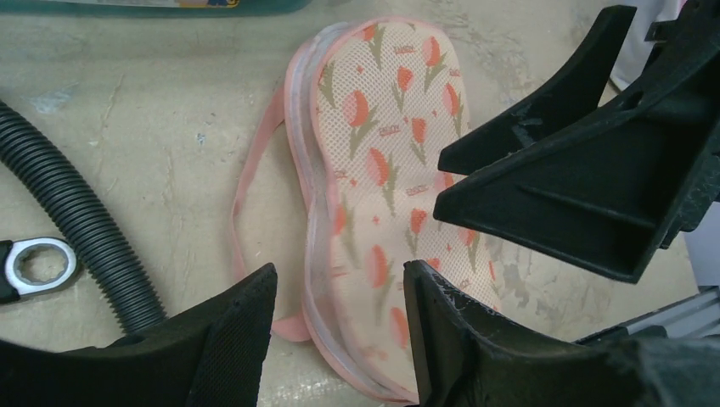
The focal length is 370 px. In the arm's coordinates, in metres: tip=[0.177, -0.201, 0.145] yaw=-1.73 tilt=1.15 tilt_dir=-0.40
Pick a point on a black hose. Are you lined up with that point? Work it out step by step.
Black hose: pixel (33, 158)
Spot straight below the gripper: (267, 283)
Gap right in the image ≈ -0.139 m
Gap up in the image ≈ 0.062 m
Image right, in the arm's axes = (cos(yaw), sin(yaw)) = (cos(-1.73), sin(-1.73)) = (-0.159, -0.987)
Image up, in the arm's axes = (-sin(yaw), cos(yaw)) = (0.987, -0.159)
Move = gap right · image right + gap up · image up = -0.139 · (-0.159, -0.987) + 0.062 · (0.987, -0.159) = (0.083, 0.127) m
Goal = tip + move = (0.177, -0.201) + (0.083, 0.127) = (0.260, -0.074) m
Length of the move = √(0.083² + 0.127²) = 0.152 m
Lined up (within 0.02 m)? 0.152 ≥ 0.02, so no
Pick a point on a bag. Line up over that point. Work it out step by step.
Bag: pixel (368, 103)
Spot straight below the gripper: (267, 283)
Gap right in the image ≈ 0.058 m
Gap up in the image ≈ 0.136 m
Image right, in the arm's axes = (cos(yaw), sin(yaw)) = (cos(-1.73), sin(-1.73)) = (-0.159, -0.987)
Image up, in the arm's axes = (-sin(yaw), cos(yaw)) = (0.987, -0.159)
Move = gap right · image right + gap up · image up = 0.058 · (-0.159, -0.987) + 0.136 · (0.987, -0.159) = (0.125, -0.079) m
Goal = tip + move = (0.177, -0.201) + (0.125, -0.079) = (0.302, -0.280) m
Length of the move = √(0.125² + (-0.079)²) = 0.148 m
Lined up before moving (within 0.02 m)? 0.148 ≥ 0.02, so no
